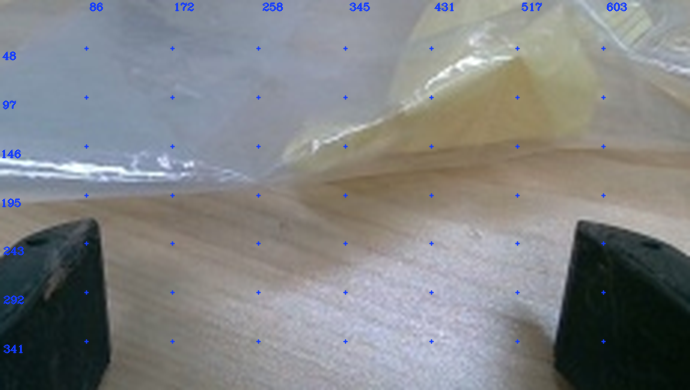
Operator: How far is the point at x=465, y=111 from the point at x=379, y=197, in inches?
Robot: 1 inch.
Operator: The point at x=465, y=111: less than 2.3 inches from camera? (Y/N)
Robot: N.
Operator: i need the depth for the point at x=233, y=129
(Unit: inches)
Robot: 5 inches.
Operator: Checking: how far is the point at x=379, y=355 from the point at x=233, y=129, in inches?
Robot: 2 inches.
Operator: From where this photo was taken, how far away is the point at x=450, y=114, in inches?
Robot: 4 inches.
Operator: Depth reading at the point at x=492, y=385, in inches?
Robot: 4 inches.
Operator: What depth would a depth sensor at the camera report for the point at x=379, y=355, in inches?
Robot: 4 inches.
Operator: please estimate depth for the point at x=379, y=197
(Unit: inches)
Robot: 5 inches.
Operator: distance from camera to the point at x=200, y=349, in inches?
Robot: 4 inches.
